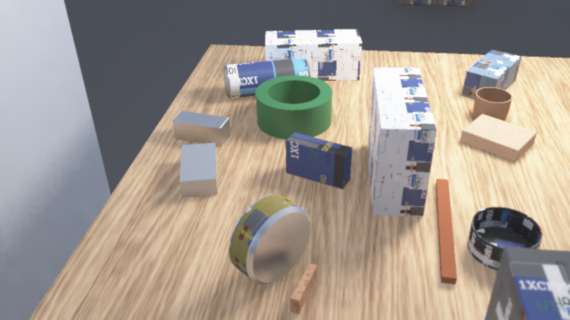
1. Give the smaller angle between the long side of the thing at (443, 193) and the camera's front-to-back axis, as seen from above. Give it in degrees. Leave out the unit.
12
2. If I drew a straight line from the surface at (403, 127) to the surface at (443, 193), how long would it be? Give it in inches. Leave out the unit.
5
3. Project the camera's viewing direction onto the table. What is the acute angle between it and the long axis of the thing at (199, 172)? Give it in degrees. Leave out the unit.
6
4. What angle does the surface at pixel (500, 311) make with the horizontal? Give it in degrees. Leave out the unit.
90
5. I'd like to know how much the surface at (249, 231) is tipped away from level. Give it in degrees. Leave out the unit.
43
